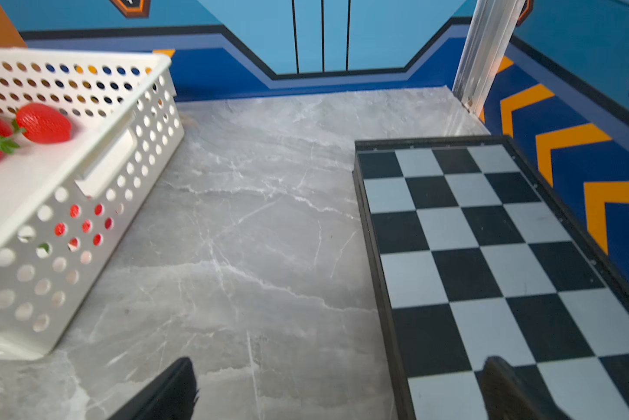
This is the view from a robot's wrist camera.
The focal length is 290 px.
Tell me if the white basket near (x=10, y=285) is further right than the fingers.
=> Nope.
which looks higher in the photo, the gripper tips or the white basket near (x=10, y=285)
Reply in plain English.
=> In the photo, the white basket near (x=10, y=285) appears higher than the gripper tips.
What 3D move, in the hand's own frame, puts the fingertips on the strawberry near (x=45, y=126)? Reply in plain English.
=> You'd move 0.318 m to the left, 0.020 m up and 0.249 m forward.
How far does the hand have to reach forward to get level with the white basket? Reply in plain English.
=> I'd say 0.060 m.
